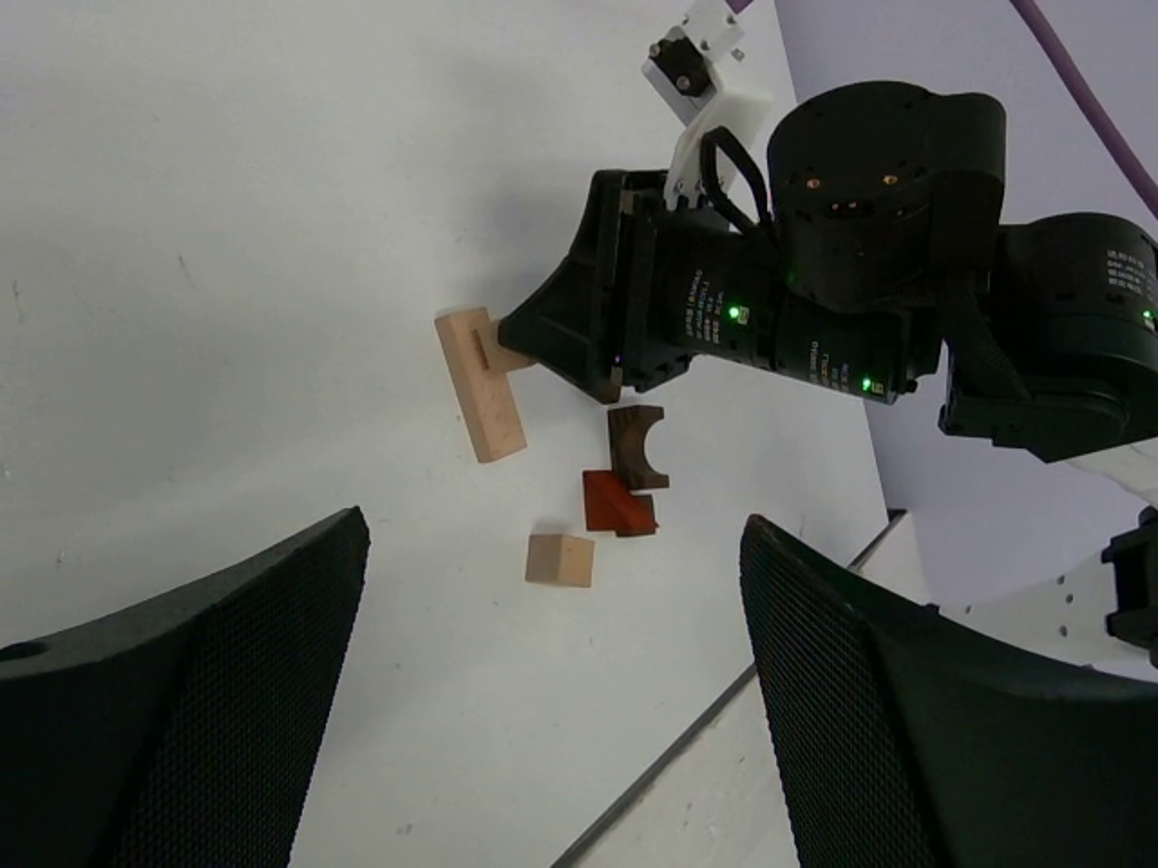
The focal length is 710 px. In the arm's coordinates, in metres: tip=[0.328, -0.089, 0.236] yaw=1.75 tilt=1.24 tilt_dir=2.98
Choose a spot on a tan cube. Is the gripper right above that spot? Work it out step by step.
Tan cube: pixel (561, 559)
Spot straight below the gripper: (194, 554)
Error right in the image ~ 0.197 m
Error up in the image ~ 0.007 m
Image right, in the arm's axes = (cos(yaw), sin(yaw)) = (cos(1.75), sin(1.75)) = (-0.178, 0.984)
Image up, in the arm's axes = (-sin(yaw), cos(yaw)) = (-0.984, -0.178)
Move = error right * image right + error up * image up = 0.197 * (-0.178, 0.984) + 0.007 * (-0.984, -0.178) = (-0.042, 0.193) m
New position = tip + move = (0.328, -0.089) + (-0.042, 0.193) = (0.286, 0.104) m
Length of the move = sqrt((-0.042)**2 + 0.193**2) = 0.198 m
Lined up (within 0.02 m)? 0.198 >= 0.02, so no
